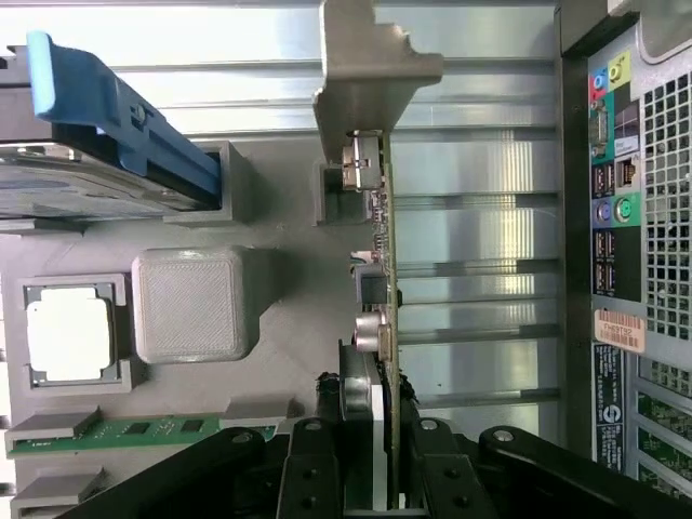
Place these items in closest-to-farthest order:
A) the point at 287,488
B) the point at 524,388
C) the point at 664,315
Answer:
the point at 287,488, the point at 664,315, the point at 524,388

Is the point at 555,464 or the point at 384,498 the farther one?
the point at 384,498

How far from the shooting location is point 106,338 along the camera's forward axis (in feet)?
0.741

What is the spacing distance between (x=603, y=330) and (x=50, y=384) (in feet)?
0.999

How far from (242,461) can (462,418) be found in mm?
195

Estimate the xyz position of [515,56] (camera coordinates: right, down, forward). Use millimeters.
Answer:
(101, -123, 250)

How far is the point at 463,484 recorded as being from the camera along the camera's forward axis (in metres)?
0.079

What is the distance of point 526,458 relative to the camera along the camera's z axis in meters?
0.092

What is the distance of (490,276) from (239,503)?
0.201m

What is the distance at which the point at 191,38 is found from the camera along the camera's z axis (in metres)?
0.243

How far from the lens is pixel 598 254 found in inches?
9.20

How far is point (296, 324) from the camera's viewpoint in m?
0.247

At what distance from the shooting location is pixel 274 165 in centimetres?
24.4

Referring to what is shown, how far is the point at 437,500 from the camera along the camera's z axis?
0.075m

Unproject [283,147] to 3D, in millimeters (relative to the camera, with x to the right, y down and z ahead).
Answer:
(-35, -67, 245)

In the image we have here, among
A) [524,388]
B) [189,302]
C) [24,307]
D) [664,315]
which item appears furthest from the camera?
[524,388]

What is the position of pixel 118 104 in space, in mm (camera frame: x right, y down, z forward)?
(-55, -39, 103)

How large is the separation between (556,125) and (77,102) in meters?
0.245

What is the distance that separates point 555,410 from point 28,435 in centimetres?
29.5

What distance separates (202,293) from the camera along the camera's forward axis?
104 millimetres

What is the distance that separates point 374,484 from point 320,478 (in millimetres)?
38

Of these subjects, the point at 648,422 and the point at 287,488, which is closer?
the point at 287,488

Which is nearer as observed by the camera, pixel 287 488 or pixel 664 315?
pixel 287 488
